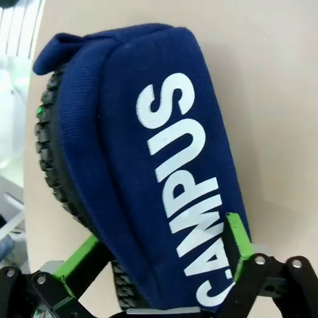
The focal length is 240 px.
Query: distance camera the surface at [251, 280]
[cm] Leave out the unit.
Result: 8.0
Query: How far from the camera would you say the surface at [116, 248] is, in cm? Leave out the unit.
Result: 10.3
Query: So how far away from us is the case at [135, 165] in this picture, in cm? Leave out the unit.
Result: 10.5
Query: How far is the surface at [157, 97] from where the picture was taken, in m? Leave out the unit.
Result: 0.109
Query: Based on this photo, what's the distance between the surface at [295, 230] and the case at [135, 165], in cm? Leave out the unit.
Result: 14.9
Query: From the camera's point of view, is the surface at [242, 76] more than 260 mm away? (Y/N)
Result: N.
